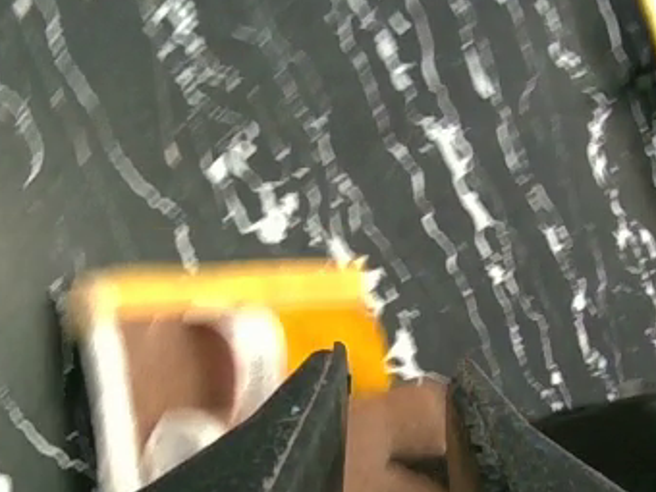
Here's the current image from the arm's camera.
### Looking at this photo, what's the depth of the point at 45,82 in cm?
26.8

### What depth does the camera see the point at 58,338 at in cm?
25.2

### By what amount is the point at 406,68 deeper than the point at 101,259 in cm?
13.5

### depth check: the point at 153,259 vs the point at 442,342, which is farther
point at 442,342

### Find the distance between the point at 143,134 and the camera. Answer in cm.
28.9

